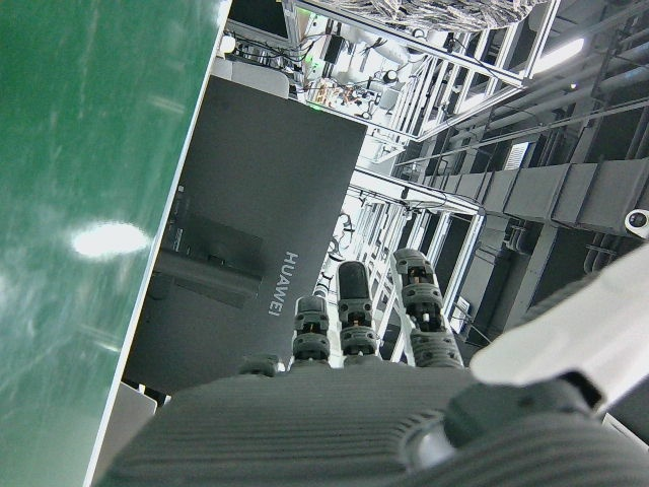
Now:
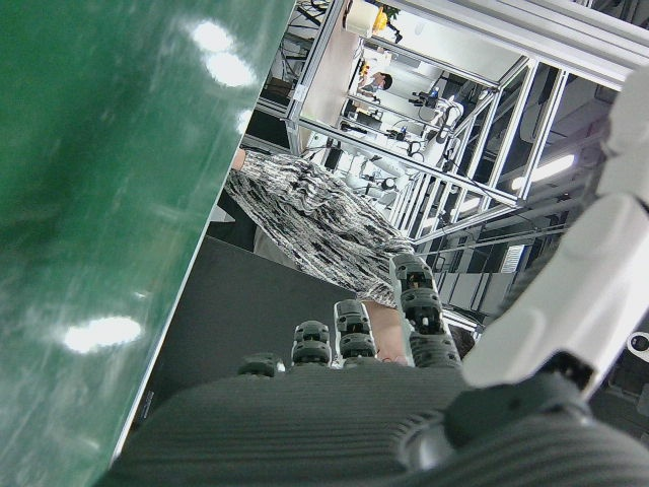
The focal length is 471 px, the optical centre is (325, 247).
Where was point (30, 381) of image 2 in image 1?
out of view
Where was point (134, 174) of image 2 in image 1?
out of view
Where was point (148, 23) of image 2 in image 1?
out of view
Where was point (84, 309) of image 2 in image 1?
out of view
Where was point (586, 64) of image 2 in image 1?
out of view
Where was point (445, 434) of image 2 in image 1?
on the gripper
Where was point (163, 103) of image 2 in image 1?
out of view
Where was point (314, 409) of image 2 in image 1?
on the gripper
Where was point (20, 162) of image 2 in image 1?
out of view
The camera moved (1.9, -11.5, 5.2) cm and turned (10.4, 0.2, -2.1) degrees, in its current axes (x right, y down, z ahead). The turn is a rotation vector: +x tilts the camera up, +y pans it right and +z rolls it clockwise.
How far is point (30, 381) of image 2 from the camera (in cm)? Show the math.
Match in image 1: out of view, so can't triangulate
Depth ≈ 14.5 cm
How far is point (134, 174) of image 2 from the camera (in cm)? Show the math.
Match in image 1: out of view, so can't triangulate
Depth ≈ 16.0 cm
